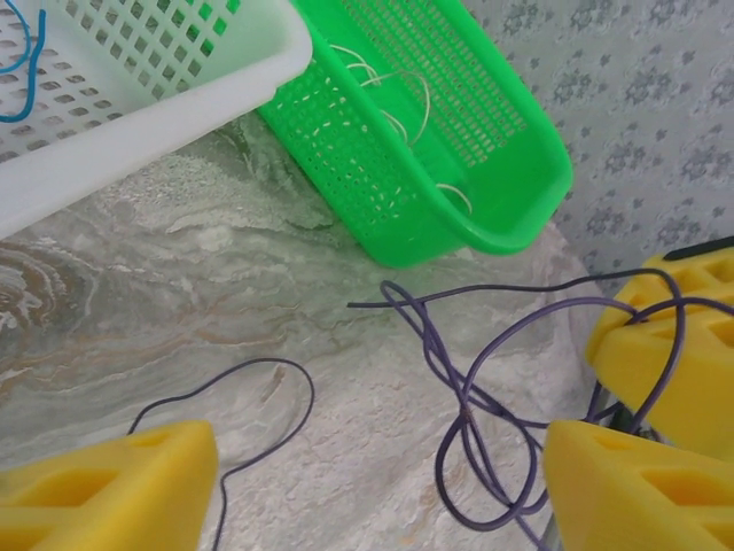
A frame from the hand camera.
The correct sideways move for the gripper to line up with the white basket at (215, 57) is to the left.
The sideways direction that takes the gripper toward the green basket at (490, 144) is right.
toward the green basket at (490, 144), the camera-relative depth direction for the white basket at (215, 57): farther
